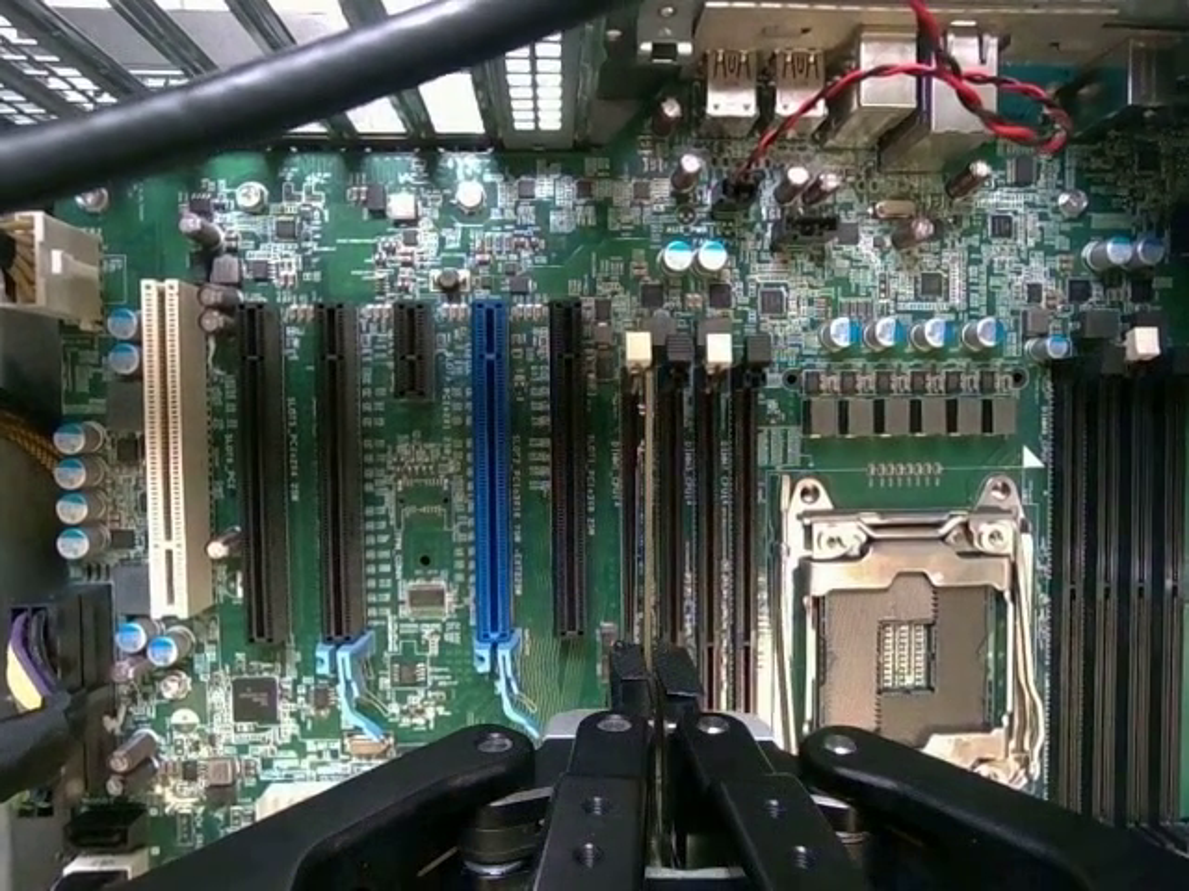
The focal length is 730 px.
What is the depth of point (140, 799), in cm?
20.0
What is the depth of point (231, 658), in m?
0.200
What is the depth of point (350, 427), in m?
0.197
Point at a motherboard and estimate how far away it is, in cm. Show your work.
Location: (435, 426)
Endpoints: (64, 495), (1173, 450)
Size in pixels = sqrt((1173 - 64)^2 + (495 - 450)^2) = 1110 px
Actual size: about 30.4 cm
Distance = focal length * actual size / size in pixels = 730 * 30.4 / 1110 = 20.0 cm
